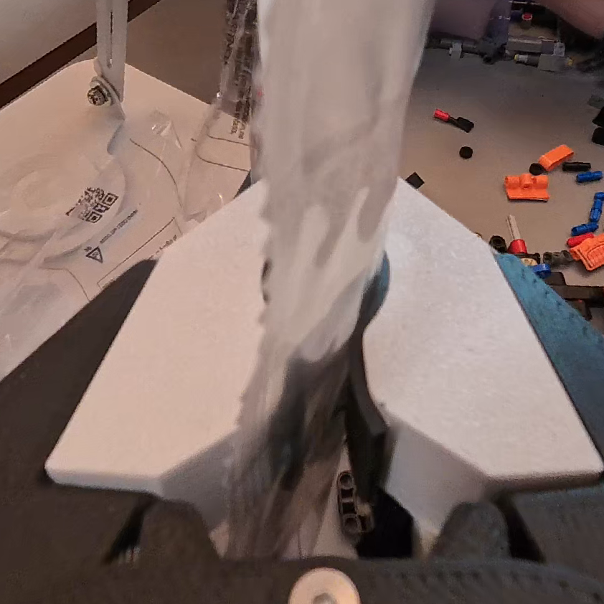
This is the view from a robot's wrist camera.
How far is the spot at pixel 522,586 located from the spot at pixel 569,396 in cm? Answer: Estimated: 2.7 cm.
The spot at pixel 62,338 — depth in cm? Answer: The camera is 8.4 cm from the spot at pixel 62,338.
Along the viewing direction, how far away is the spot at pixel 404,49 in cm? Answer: The camera is 6.5 cm from the spot at pixel 404,49.
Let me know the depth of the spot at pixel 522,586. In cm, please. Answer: Around 5.5 cm.
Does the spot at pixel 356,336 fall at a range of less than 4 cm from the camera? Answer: Nope.
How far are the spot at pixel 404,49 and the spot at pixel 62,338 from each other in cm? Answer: Around 6.0 cm, point to point.
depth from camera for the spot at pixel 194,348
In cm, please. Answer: The depth is 8.1 cm.
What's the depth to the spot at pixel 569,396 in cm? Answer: Depth: 7.4 cm.
